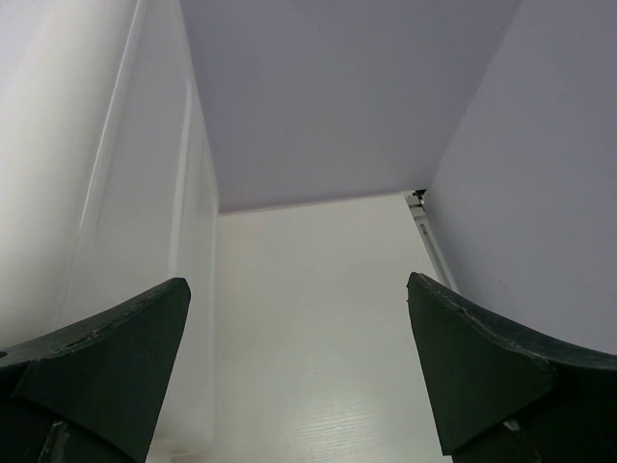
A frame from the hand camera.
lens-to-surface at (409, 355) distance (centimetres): 58.4
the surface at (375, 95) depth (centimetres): 53.2
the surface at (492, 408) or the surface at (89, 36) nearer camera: surface at (492, 408)
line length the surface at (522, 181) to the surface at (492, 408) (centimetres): 49.1
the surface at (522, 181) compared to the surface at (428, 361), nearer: surface at (428, 361)
